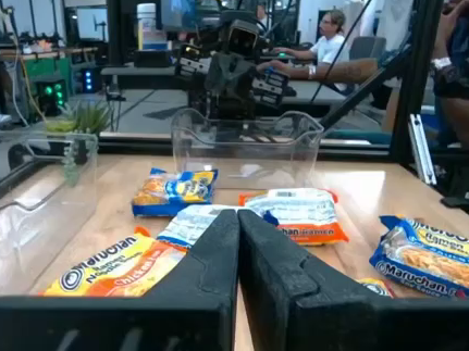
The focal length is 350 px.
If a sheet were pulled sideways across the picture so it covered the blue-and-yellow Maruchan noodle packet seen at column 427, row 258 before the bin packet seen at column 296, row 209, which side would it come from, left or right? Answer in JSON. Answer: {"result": "right"}
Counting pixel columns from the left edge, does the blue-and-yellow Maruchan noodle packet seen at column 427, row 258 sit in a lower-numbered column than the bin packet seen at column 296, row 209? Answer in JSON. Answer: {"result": "no"}
